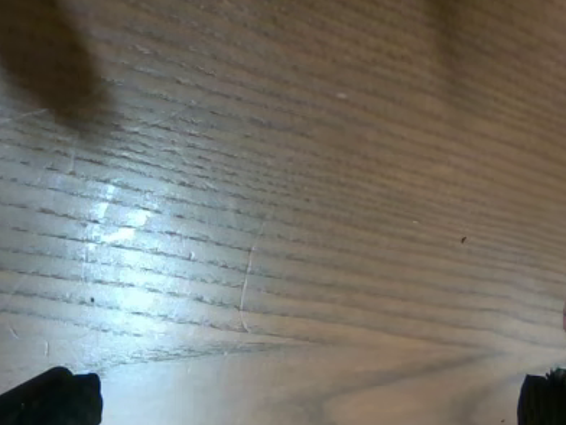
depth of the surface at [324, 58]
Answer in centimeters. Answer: Roughly 13.2 cm.
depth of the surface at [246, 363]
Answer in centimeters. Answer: Roughly 18.3 cm.
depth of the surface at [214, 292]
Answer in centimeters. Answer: Roughly 16.2 cm.
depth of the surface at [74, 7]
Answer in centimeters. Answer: Roughly 11.2 cm.
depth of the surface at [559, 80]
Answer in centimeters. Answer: Roughly 15.6 cm.
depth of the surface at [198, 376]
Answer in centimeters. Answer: Roughly 18.0 cm.
